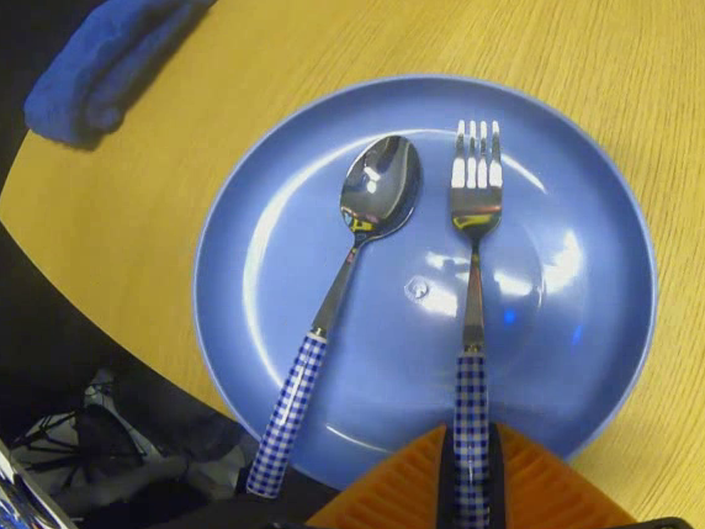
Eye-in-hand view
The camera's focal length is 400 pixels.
depth to the spoon near (376, 189) - 175 mm.
closest between the surface at (269, 99) and the fork near (476, 181) - The fork near (476, 181).
the blue plate near (593, 331) z-depth - 144 mm.
excess range of the surface at (434, 205) relative to the surface at (605, 274) - 31 mm.
real distance the surface at (546, 192) to the blue plate near (593, 331) - 74 mm.
